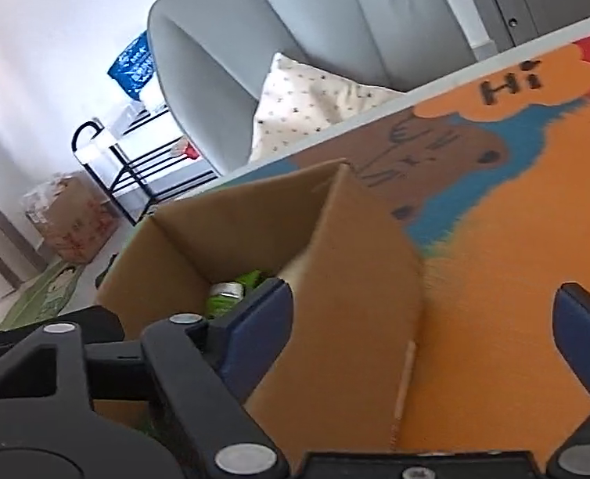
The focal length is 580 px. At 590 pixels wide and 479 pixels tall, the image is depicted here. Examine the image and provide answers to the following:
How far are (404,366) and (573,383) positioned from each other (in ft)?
0.27

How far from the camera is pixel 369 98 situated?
0.93 metres

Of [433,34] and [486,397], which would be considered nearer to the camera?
[486,397]

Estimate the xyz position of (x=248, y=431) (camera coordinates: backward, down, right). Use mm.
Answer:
(-69, 23, -6)

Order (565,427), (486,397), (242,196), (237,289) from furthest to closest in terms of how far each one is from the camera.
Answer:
(237,289)
(242,196)
(486,397)
(565,427)

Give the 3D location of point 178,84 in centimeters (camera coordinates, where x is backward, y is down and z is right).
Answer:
(-85.2, -22.7, -18.2)

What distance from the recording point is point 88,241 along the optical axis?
2.64 meters

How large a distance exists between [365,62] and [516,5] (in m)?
1.17

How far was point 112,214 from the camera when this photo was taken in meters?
2.70

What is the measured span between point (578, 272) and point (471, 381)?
83 millimetres

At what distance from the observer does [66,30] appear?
217.2 centimetres

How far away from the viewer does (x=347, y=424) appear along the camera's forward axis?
0.23 m

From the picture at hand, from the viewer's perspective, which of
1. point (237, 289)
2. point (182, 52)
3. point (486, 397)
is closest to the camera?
point (486, 397)

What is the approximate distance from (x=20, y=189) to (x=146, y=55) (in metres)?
1.21

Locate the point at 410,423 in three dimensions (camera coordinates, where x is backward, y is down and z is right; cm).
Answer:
(-28.6, 9.5, 5.5)

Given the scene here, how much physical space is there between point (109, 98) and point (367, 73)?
5.616 ft

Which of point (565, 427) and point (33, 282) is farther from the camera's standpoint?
point (33, 282)

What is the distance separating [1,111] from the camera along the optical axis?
2527 millimetres

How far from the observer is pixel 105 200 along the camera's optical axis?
8.826 ft

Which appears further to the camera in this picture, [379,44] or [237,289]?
[379,44]

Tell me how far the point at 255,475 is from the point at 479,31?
2082 mm

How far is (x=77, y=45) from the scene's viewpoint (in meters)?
2.21

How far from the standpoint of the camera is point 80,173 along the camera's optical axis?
263.6cm
